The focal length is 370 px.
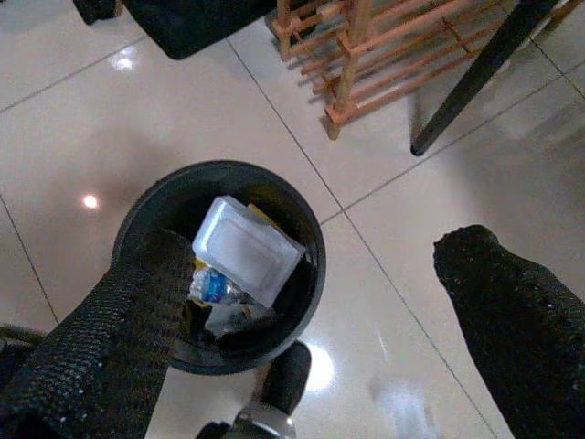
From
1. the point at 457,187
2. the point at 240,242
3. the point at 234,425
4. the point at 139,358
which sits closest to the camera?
the point at 139,358

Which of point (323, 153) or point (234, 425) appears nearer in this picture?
point (234, 425)

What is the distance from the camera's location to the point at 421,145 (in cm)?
65.8

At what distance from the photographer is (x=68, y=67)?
0.73 meters

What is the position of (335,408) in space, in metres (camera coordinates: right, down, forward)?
(0.069, 0.314, 0.595)

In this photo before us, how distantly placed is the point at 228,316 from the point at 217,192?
0.599 ft

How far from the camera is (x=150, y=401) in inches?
2.58

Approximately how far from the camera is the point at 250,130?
0.70 metres

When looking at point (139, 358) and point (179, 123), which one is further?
point (179, 123)

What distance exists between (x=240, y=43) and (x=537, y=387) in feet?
2.54

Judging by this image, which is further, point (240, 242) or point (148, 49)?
point (148, 49)

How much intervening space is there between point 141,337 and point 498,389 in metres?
0.07

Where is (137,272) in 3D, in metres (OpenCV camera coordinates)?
(-0.032, 0.012, 0.075)

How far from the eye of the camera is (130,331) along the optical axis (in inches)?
2.53

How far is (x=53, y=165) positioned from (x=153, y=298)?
754 mm

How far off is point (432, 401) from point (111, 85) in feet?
2.66

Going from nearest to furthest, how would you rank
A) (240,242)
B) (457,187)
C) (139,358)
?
(139,358), (240,242), (457,187)

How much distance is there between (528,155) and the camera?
2.205ft

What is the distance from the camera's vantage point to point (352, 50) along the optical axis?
49.6 centimetres

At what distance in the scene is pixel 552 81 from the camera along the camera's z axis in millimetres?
697

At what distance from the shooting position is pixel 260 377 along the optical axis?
1.994 ft

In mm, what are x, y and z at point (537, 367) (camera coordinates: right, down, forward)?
(43, 27, 64)

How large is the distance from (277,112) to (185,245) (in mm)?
638
